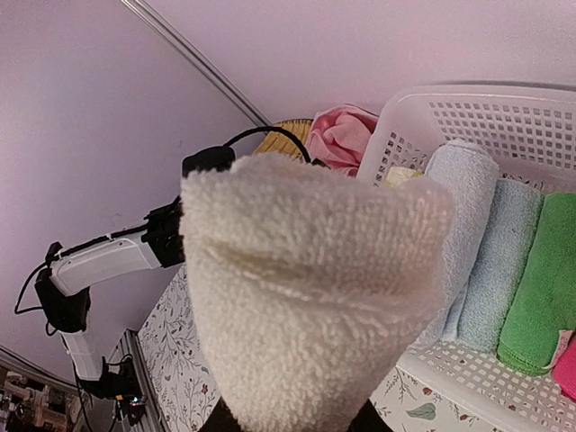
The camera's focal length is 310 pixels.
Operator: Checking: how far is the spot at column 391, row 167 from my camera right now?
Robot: 0.360 meters.
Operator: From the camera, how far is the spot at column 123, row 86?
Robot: 0.631 meters.
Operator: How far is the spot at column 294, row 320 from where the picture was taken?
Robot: 0.055 meters.
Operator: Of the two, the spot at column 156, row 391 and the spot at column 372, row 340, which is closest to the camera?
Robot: The spot at column 372, row 340.
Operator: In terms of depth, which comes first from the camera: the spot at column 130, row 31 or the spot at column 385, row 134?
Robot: The spot at column 385, row 134.
